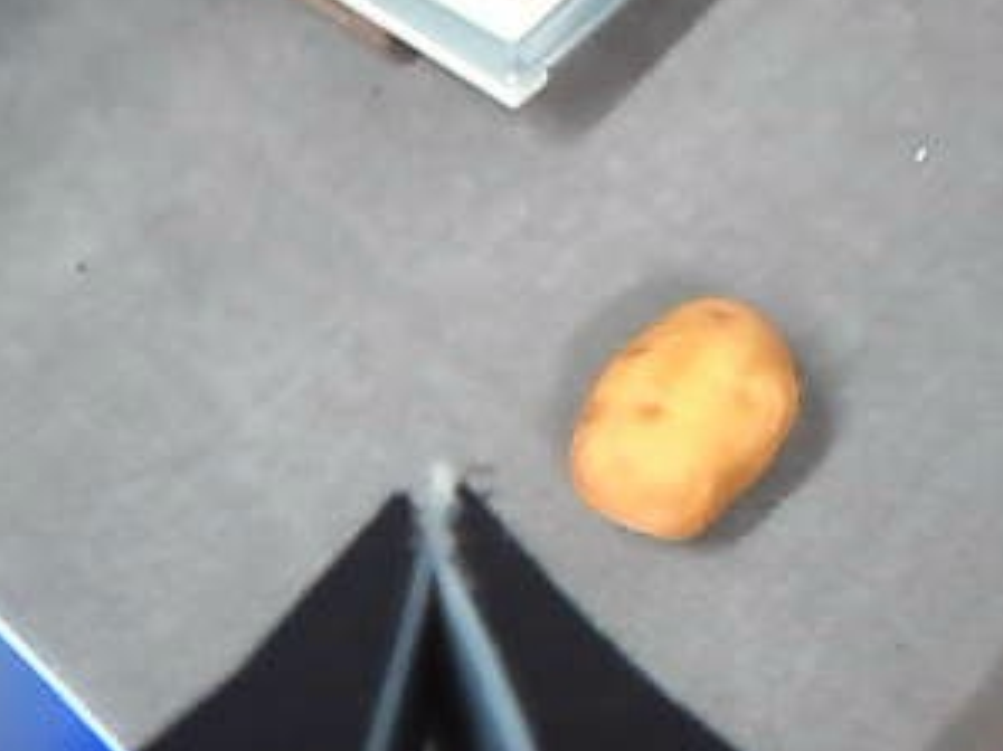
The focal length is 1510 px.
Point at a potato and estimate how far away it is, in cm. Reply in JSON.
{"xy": [692, 410], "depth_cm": 48.9}
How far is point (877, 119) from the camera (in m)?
0.614
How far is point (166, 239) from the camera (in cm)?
61.3
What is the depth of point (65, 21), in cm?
68.4
